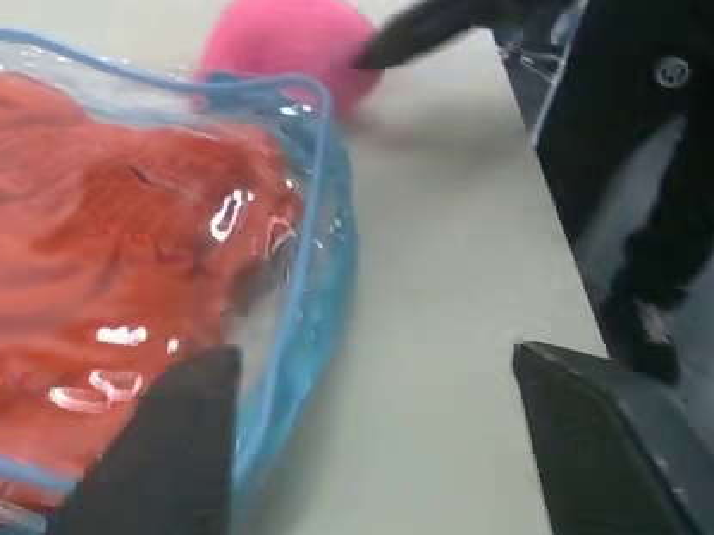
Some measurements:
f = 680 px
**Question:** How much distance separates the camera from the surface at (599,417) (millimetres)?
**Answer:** 77 mm

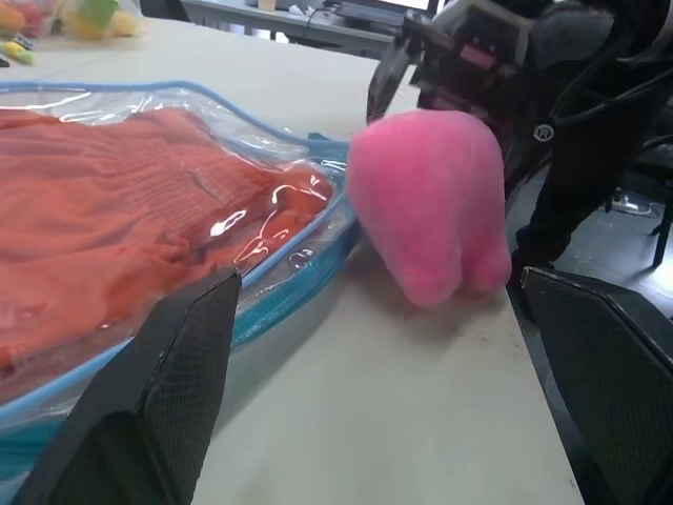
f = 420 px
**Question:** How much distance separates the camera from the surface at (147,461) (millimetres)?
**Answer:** 56 mm

